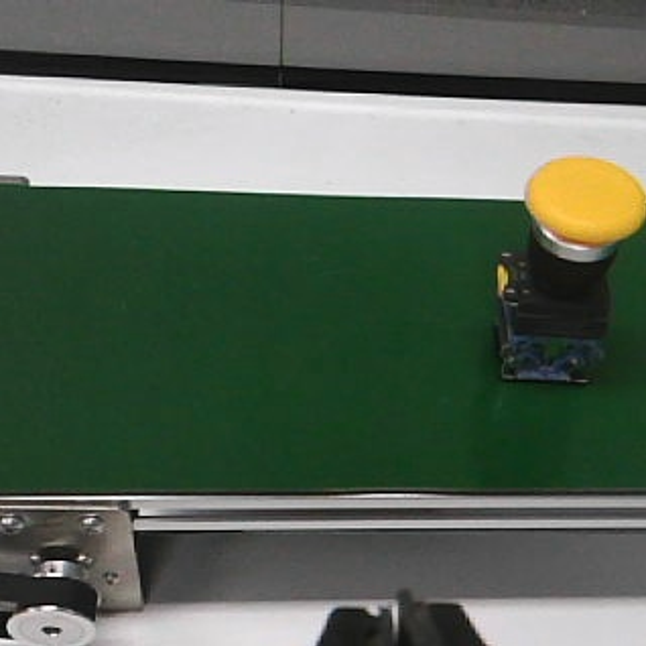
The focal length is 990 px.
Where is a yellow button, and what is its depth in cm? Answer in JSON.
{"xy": [588, 202], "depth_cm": 31.0}
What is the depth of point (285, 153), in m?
0.533
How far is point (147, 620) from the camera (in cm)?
36.2
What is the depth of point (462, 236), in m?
0.401
